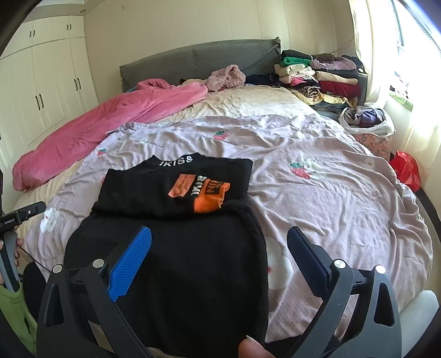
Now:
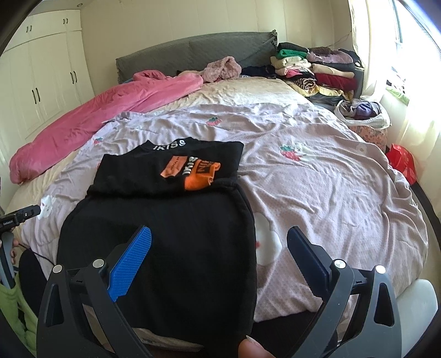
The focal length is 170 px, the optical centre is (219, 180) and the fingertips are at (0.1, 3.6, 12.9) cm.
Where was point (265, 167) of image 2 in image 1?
[275, 186]
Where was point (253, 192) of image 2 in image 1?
[264, 215]
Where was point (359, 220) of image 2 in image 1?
[367, 240]
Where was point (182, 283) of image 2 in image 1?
[193, 307]
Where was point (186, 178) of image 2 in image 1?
[195, 199]
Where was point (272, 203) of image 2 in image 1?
[283, 227]
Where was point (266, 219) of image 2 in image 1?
[277, 244]
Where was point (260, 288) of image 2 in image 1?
[271, 312]
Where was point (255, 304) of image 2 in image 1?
[266, 327]
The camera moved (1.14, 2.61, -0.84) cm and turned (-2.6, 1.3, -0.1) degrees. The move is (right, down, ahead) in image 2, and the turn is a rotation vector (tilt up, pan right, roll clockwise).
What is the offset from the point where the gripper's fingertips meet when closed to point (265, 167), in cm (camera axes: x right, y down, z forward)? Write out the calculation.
In image 1: (275, 186)
Lens distortion: too large to triangulate
Estimated depth ~ 35.5 cm
Right of the camera ~ 10.0 cm
Down from the camera ~ -2.9 cm
Offset = (right, down, depth) - fingertips = (10.0, -2.9, 35.5) - (0.1, 3.6, 12.9) = (9.9, -6.5, 22.6) cm
Between the fingers? no
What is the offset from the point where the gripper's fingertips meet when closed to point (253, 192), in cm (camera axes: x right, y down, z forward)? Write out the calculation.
In image 1: (264, 215)
Lens distortion: too large to triangulate
Estimated depth ~ 28.3 cm
Right of the camera = (x - centre x) * depth / focal length = (253 - 219) * 28.3 / 170 = 5.7 cm
Down from the camera = (y - centre y) * depth / focal length = (192 - 180) * 28.3 / 170 = 2.0 cm
Offset = (right, down, depth) - fingertips = (5.7, 2.0, 28.3) - (0.1, 3.6, 12.9) = (5.6, -1.6, 15.4) cm
Between the fingers? no
